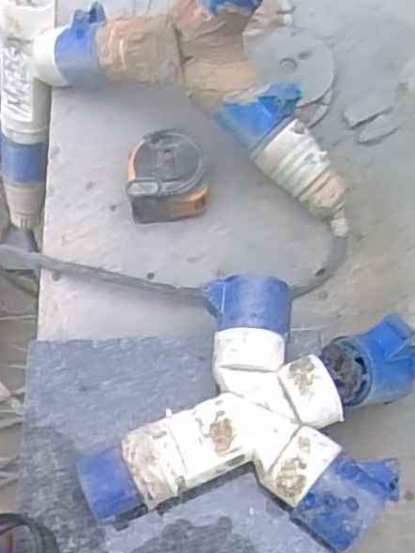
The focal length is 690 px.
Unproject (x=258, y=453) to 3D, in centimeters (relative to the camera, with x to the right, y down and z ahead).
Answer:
(3.2, 11.3, 43.2)

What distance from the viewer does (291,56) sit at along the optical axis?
2.066 feet

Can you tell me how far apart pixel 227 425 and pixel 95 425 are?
10.4cm

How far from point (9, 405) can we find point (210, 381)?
84.9 cm

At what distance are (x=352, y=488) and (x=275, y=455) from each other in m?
0.052

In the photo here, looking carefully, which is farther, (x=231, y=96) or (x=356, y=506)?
(x=231, y=96)

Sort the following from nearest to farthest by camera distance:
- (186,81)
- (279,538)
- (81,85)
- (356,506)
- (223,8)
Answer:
(356,506) < (279,538) < (223,8) < (186,81) < (81,85)

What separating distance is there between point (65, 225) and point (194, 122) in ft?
0.461

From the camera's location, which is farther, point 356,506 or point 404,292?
point 404,292

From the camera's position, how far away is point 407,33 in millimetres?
646

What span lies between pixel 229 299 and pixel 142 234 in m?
0.140

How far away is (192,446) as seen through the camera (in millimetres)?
434

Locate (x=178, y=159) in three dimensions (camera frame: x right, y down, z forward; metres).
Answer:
(-0.024, -0.094, 0.563)

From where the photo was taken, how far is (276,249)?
1.850ft

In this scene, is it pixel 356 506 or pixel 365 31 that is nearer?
pixel 356 506

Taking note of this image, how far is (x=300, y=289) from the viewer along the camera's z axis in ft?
1.795

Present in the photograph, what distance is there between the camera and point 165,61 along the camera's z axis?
1.802 feet

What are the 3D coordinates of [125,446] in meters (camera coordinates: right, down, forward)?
(-0.052, 0.108, 0.430)

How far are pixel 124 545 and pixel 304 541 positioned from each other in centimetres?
12.1

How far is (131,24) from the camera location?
0.554 m

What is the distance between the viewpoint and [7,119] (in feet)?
2.228

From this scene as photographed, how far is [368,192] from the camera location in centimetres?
58.3

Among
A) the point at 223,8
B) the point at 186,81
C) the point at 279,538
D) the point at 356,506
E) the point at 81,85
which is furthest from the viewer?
the point at 81,85
